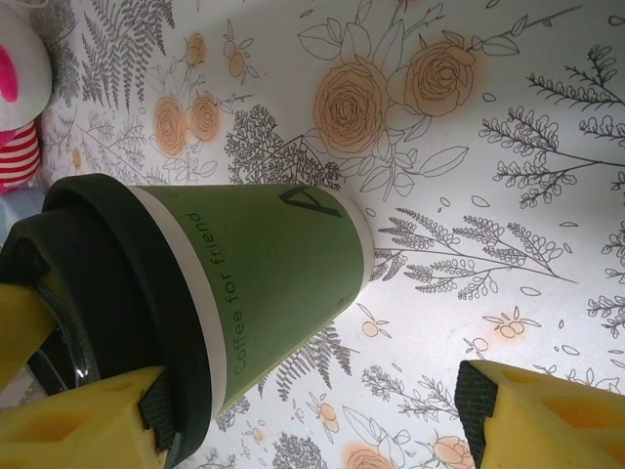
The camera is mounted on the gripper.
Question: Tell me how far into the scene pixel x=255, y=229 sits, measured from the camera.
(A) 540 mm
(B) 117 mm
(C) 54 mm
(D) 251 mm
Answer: B

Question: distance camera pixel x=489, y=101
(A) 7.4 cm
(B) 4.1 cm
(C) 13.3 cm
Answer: C

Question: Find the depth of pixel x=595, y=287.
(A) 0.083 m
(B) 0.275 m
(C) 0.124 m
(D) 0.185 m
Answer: C

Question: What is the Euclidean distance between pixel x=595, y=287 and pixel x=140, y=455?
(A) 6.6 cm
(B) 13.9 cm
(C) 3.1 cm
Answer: B

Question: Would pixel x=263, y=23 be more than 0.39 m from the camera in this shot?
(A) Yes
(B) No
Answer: B

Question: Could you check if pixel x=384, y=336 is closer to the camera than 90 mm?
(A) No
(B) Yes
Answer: A

